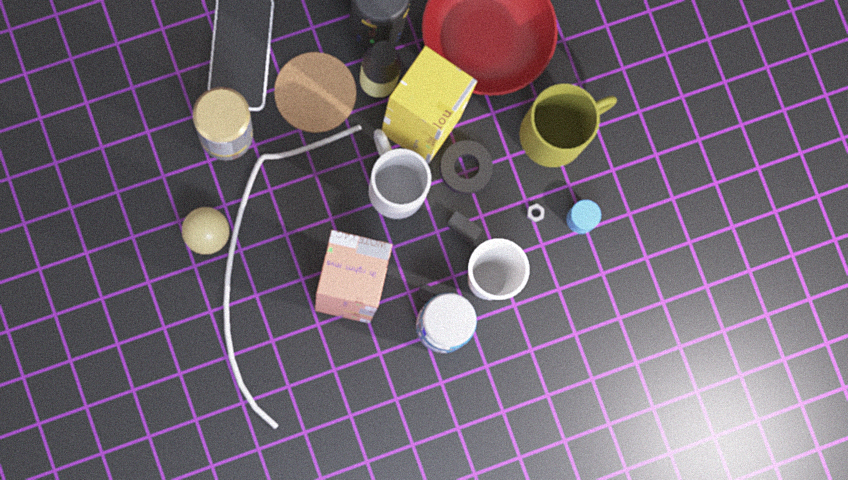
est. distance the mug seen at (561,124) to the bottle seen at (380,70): 26 cm.
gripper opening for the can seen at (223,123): 6 cm.
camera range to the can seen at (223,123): 186 cm.
